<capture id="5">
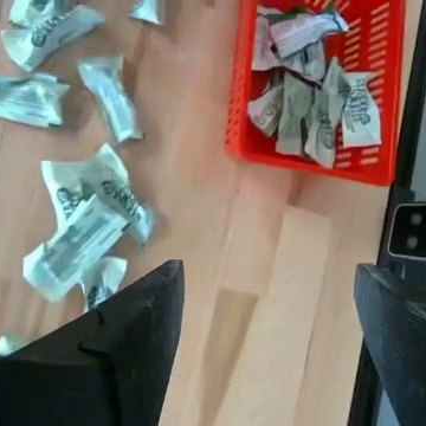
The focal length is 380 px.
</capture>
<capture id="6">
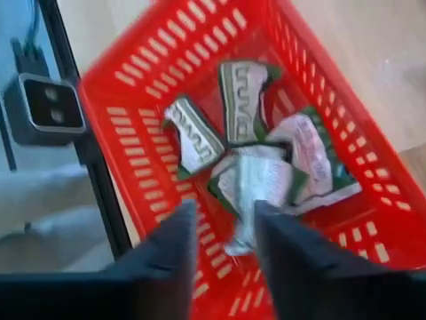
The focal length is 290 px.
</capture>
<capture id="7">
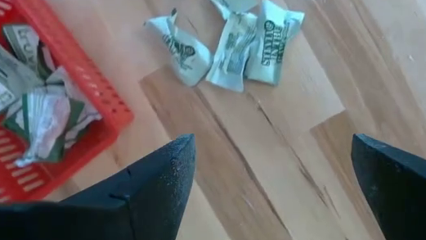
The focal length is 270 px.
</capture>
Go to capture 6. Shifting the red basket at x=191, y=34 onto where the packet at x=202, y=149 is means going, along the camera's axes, 0.3 inches right, 2.5 inches down and 0.7 inches forward.
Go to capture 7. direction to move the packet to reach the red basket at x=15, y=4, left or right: left
